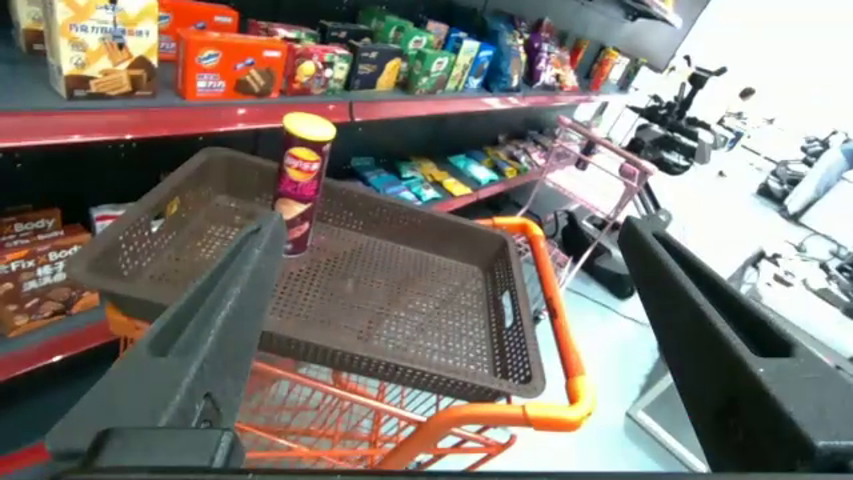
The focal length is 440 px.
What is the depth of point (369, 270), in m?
0.678
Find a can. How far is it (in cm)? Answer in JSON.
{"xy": [309, 131], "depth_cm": 55.6}
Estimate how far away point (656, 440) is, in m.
1.523
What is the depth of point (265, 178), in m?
0.709
